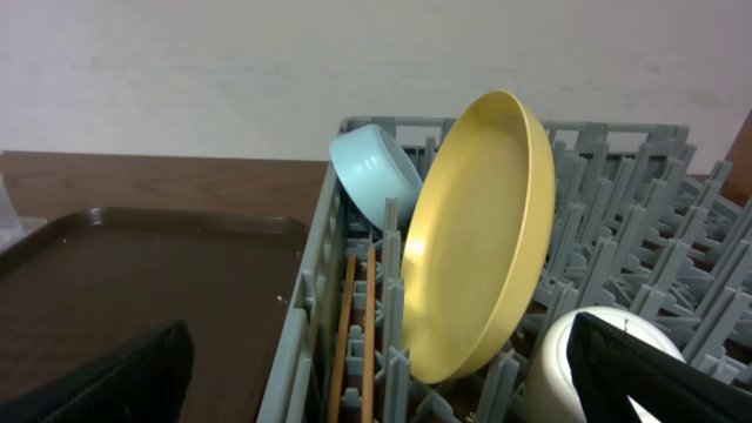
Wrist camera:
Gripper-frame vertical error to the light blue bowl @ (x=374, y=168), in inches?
down 1.6 inches
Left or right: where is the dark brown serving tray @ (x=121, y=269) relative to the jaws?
left
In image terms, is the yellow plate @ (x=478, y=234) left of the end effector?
no
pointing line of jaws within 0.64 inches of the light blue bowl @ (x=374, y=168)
no
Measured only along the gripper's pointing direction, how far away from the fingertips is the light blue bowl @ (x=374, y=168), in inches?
about 10.3 inches
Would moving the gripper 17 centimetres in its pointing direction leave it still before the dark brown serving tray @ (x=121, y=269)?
yes
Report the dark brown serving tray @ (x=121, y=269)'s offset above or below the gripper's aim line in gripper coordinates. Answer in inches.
down 5.4 inches
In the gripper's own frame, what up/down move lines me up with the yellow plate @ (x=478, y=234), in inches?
down 2.3 inches
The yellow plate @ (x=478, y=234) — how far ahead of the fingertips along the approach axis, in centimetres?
about 17.0 centimetres
